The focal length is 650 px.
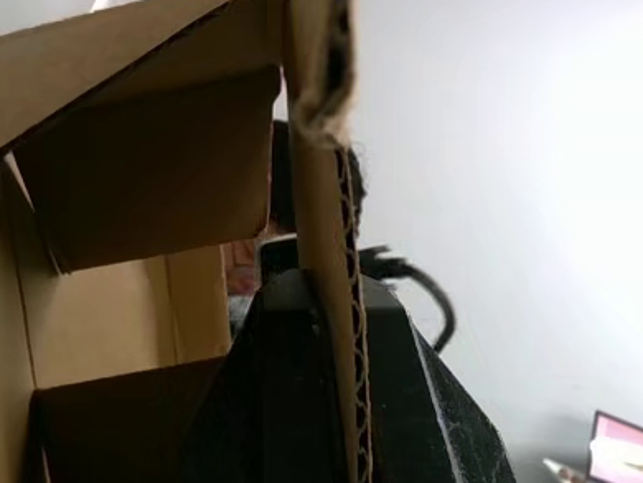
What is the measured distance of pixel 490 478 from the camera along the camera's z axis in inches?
2.57

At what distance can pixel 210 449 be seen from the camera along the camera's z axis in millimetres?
64

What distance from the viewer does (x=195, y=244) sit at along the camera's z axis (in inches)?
5.22

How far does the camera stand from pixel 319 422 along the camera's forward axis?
6.6 centimetres

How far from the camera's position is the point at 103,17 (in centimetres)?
7.1

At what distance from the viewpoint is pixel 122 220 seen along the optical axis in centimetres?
12.1

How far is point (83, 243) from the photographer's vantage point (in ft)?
0.40

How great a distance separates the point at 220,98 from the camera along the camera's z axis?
4.04 inches

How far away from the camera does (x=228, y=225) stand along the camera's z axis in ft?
0.43
